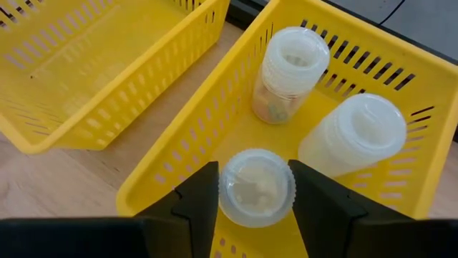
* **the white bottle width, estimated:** 29 mm
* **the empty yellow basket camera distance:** 174 mm
